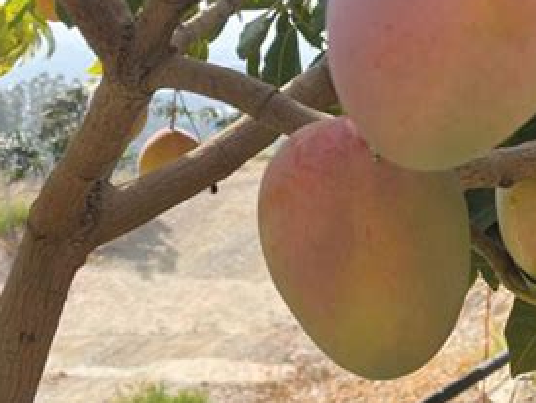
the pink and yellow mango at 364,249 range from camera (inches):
34.0
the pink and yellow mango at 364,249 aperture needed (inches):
4.0
